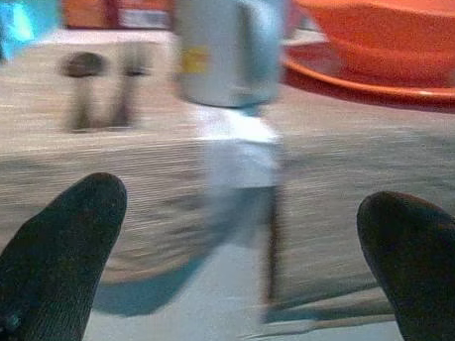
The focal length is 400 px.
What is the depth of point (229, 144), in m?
0.24
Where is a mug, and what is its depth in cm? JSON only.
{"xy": [229, 17], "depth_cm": 24.8}
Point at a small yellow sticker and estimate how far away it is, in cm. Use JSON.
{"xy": [196, 56], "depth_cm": 27.2}
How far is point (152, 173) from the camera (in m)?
0.24
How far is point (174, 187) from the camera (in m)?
0.24
